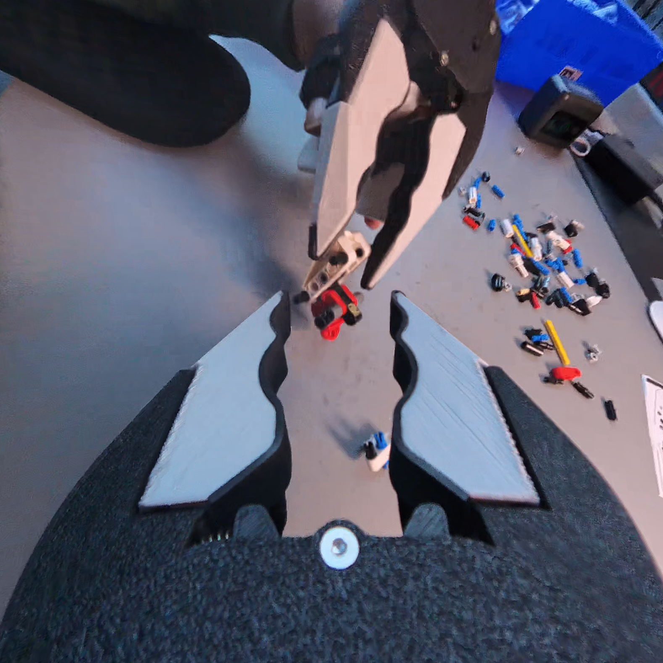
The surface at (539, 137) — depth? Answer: The depth is 0.434 metres.
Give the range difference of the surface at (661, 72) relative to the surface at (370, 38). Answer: 3.293 metres farther.
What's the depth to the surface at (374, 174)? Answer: Around 0.207 metres.
